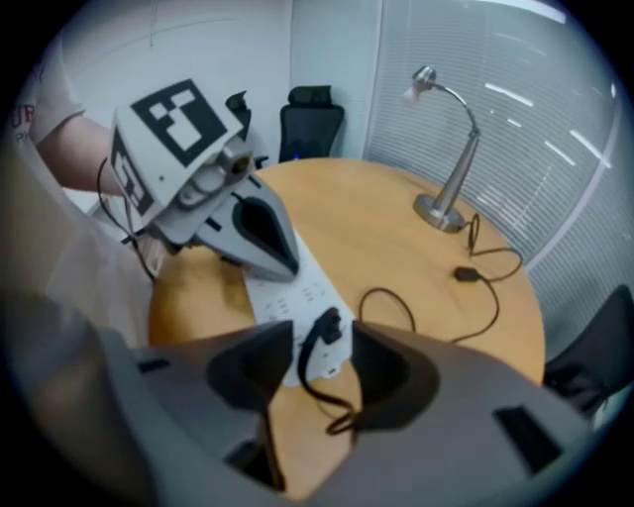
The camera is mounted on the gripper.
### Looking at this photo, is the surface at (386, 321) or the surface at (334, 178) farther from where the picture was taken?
the surface at (334, 178)

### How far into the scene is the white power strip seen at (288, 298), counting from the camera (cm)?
15.6 centimetres

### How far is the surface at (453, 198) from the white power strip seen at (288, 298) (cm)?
43.8 centimetres

